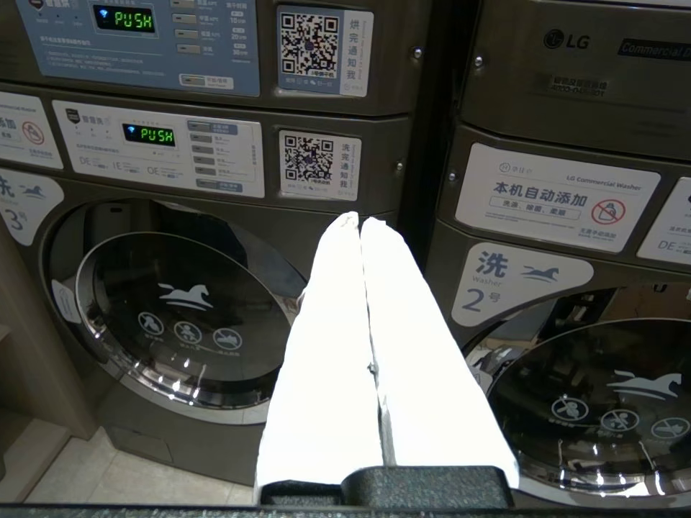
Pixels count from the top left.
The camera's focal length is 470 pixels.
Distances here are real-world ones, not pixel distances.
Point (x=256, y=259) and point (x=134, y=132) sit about 237mm from each other.
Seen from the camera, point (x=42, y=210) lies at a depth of 692mm.
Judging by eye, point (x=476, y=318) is 679mm from the camera.
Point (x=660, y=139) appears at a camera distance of 477mm.
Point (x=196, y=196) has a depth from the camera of 624mm.
